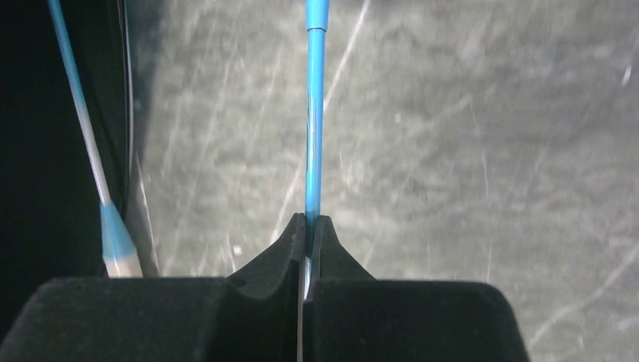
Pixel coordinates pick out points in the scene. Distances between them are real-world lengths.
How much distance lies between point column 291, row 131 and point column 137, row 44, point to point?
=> 134 mm.
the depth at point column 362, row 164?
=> 234 mm.
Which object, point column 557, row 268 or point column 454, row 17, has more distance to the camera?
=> Point column 557, row 268.
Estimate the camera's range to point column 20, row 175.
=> 230 mm.
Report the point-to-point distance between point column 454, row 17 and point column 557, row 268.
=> 184 mm.
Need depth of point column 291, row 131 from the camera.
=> 238 mm.
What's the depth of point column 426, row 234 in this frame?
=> 240 mm.
